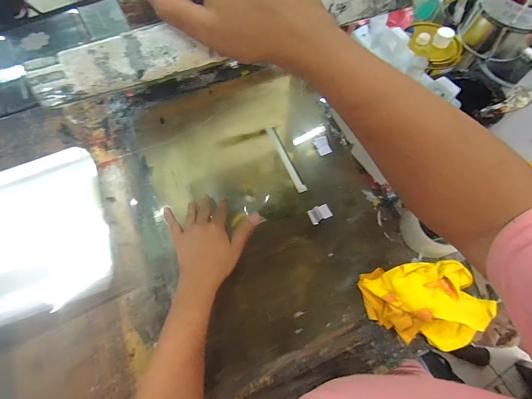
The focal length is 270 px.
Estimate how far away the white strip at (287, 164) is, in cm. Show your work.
Edge pixels: (268, 127), (303, 192)
Real size ≈ 15.3 cm
Size in the image = √((303 - 268)² + (192 - 127)²) = 74 px
Distance = focal length · real size / size in the image = 270 · 15.3 / 74 = 55.8 cm
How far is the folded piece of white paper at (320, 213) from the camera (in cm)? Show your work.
Edge pixels: (309, 219), (329, 208)
Real size ≈ 4.2 cm
Size in the image = √((329 - 309)² + (219 - 208)²) = 23 px
Distance = focal length · real size / size in the image = 270 · 4.2 / 23 = 49.3 cm
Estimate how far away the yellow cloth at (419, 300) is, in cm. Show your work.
Edge pixels: (366, 313), (497, 302)
Real size ≈ 20.7 cm
Size in the image = √((497 - 366)² + (313 - 302)²) = 131 px
Distance = focal length · real size / size in the image = 270 · 20.7 / 131 = 42.7 cm
